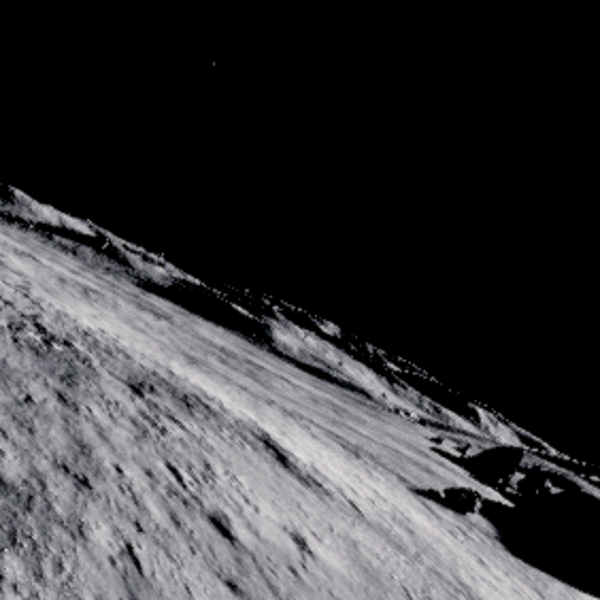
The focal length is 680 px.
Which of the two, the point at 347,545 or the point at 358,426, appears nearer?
the point at 347,545

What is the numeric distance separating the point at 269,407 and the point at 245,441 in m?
16.9

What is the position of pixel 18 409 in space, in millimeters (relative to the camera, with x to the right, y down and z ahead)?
(-6080, 2374, 13679)

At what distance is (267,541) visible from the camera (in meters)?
15.2

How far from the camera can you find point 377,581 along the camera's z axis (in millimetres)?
17630

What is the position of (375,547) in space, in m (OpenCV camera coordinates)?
(2.17, 7.54, 20.68)

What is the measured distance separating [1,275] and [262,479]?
66.8ft

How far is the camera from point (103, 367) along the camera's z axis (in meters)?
22.5

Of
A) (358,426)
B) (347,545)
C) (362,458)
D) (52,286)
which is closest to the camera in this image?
(347,545)

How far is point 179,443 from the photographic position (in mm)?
18414

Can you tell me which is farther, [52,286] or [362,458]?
[52,286]

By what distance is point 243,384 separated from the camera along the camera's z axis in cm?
5055

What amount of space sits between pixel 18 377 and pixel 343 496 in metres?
14.2

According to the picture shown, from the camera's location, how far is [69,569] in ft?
29.9

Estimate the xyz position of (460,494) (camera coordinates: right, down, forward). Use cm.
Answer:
(907, 1172, 4192)

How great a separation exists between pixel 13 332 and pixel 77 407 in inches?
199

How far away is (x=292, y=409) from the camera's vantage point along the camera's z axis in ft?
161

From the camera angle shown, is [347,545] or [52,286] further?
[52,286]

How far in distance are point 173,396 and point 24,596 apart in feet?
53.6

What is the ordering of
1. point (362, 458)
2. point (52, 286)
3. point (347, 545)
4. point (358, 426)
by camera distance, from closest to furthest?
point (347, 545) → point (362, 458) → point (52, 286) → point (358, 426)

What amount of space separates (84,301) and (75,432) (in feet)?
133

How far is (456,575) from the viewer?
2477cm

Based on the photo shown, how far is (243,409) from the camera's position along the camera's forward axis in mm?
32679
